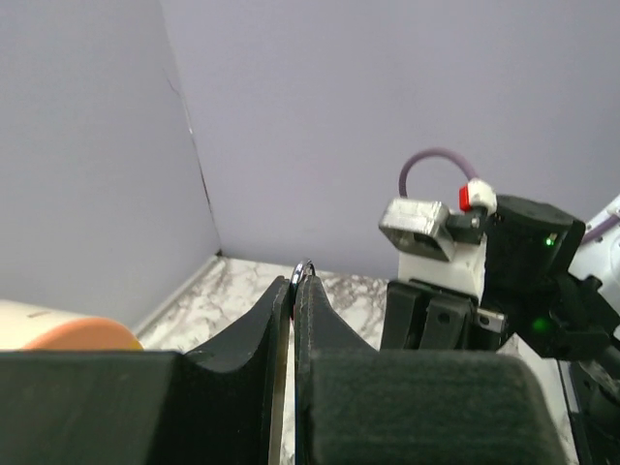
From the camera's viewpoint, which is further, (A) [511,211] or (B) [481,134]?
(B) [481,134]

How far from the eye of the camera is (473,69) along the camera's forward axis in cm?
60.6

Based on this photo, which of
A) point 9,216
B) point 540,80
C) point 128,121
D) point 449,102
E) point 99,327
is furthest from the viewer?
point 128,121

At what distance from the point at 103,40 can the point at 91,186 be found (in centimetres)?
24.3

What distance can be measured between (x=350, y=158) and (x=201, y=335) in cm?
44.7

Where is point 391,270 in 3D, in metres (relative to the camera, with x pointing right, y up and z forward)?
(0.176, -0.074, 0.853)

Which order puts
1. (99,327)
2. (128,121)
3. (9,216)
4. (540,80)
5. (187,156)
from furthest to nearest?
(187,156)
(128,121)
(540,80)
(9,216)
(99,327)

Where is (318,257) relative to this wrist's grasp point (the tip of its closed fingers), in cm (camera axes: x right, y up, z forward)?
(1.8, -2.8, 75.9)

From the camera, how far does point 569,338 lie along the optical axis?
0.300 m

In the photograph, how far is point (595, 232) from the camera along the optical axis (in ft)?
1.063

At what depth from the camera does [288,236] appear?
912 millimetres

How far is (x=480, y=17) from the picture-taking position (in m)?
0.567

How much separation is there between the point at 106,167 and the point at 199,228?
288 mm

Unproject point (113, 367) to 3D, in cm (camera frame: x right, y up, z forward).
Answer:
(-1.8, -1.1, 3.3)

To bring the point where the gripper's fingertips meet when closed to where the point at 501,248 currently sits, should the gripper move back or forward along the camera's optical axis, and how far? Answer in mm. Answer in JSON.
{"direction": "forward", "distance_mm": 133}

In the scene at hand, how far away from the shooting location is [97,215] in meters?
0.649

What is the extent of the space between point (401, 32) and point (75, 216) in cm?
61.1

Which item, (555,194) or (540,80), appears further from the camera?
(555,194)

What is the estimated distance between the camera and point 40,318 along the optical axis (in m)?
0.401

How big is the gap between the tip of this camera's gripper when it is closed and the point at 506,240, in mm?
199

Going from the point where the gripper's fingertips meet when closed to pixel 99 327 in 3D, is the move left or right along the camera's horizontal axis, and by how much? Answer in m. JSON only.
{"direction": "left", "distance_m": 0.226}

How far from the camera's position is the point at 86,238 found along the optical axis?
634 mm

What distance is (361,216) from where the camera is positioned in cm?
81.4

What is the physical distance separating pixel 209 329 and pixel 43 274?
0.944 ft

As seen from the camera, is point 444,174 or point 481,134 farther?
point 444,174

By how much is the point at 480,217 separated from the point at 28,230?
606 mm

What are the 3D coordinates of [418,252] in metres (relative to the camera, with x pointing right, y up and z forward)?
(0.070, -0.010, 0.254)
